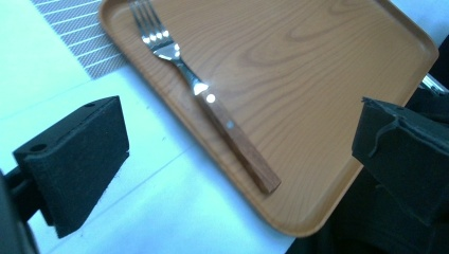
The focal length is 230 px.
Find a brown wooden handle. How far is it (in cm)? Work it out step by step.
Pixel: (266, 178)
Edges: (200, 93), (274, 190)
Apparent size = sqrt((274 - 200)^2 + (190 - 93)^2) = 122 px
True size ≈ 10.1 cm
Depth = focal length * true size / apparent size = 230 * 10.1 / 122 = 19.0 cm
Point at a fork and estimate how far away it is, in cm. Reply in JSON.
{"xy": [156, 38], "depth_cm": 21.1}
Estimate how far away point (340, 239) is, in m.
0.183
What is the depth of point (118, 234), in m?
0.147
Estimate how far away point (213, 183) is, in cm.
17.8
